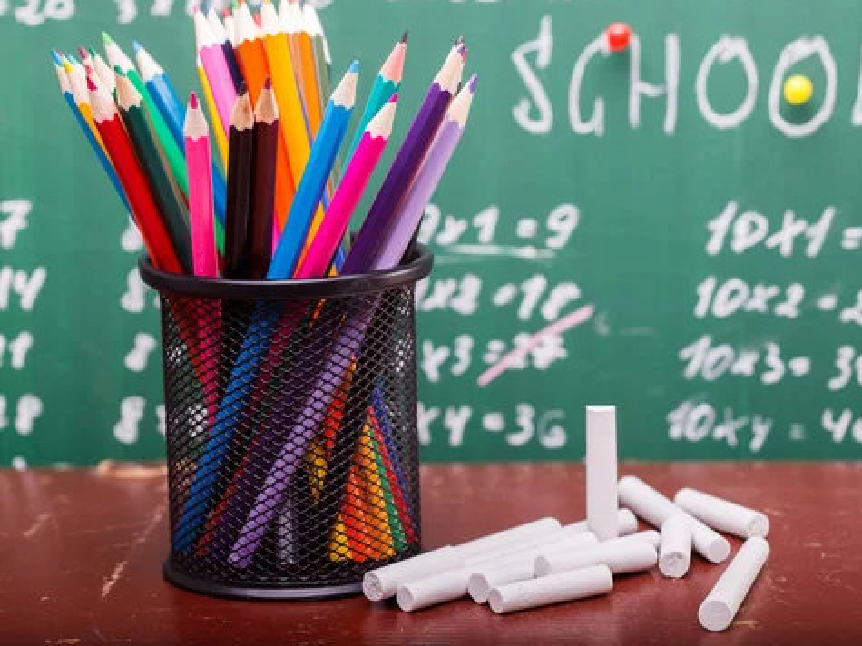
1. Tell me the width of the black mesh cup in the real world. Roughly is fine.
0.10 m.
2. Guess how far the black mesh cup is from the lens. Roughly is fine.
0.72 m.
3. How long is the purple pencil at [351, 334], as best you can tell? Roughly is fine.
0.17 m.
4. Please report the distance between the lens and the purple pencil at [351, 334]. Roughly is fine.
0.72 m.
